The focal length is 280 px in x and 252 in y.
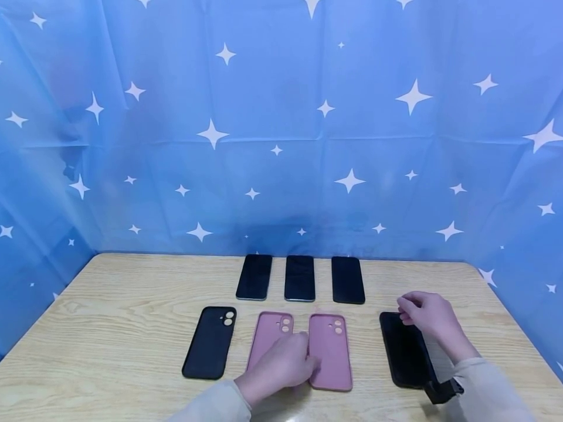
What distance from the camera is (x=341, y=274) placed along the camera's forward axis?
0.676 meters

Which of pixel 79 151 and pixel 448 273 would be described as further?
pixel 448 273

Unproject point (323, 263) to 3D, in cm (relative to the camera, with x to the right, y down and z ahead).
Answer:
(10.8, 14.9, 70.5)

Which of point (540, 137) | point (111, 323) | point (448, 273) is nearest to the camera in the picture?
point (540, 137)

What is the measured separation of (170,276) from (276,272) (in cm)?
25.8

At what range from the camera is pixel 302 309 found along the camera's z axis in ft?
1.925

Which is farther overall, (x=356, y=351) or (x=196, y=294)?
(x=196, y=294)

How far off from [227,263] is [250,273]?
75mm

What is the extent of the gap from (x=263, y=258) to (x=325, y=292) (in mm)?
184

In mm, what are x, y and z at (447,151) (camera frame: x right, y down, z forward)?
(325, -130, 542)

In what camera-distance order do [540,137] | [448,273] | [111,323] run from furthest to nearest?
1. [448,273]
2. [111,323]
3. [540,137]

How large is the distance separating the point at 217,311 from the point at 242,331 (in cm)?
7.5

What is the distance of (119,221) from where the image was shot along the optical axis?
0.683 meters

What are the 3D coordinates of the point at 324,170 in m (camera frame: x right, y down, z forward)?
(0.092, -0.095, 0.590)

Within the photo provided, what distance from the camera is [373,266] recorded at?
0.698m

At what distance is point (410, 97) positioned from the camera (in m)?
0.498

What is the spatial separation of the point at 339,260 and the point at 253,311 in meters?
0.263

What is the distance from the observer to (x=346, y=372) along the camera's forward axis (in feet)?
1.587

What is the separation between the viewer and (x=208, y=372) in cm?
47.4

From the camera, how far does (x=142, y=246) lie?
2.391ft

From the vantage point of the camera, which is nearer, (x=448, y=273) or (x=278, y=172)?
(x=278, y=172)

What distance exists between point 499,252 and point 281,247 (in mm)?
505

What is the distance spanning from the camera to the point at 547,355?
1.650ft
